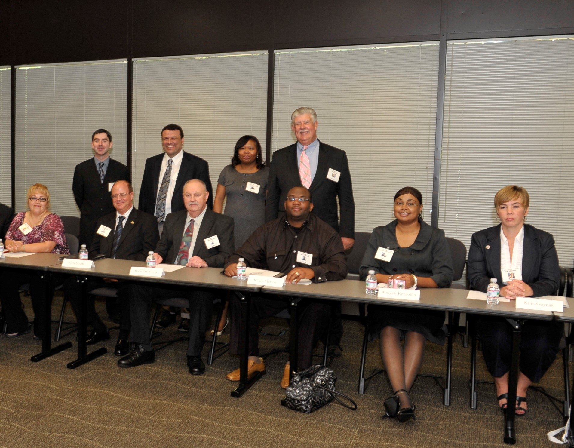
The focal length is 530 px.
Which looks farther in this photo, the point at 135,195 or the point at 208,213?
the point at 135,195

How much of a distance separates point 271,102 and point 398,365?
3252mm

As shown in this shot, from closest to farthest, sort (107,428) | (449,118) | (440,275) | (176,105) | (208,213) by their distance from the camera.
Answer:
(107,428) < (440,275) < (208,213) < (449,118) < (176,105)

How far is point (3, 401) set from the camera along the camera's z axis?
10.5 ft

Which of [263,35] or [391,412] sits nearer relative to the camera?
[391,412]

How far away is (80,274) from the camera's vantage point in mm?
3723

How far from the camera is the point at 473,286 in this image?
3.45 metres

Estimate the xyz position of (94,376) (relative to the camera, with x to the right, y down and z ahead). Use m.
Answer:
(-1.32, 1.05, 3.64)

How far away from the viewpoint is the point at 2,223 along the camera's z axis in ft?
16.3

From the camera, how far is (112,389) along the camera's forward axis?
3436mm

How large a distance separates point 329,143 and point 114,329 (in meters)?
2.72

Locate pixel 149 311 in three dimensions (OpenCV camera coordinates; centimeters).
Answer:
(-101, 65, 390)

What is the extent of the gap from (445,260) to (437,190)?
174 cm

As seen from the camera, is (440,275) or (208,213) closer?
(440,275)

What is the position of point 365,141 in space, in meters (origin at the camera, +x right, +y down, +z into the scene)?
(0.78, -0.83, 5.29)

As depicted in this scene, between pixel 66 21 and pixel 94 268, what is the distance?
3826 mm

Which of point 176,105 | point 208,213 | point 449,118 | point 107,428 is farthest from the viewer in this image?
point 176,105

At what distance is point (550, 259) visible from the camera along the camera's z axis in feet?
10.9

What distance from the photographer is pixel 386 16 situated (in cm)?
509

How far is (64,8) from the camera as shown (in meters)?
6.17

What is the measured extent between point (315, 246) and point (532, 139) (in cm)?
247

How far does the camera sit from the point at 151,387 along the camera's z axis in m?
3.48

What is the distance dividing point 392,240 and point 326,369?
973 mm
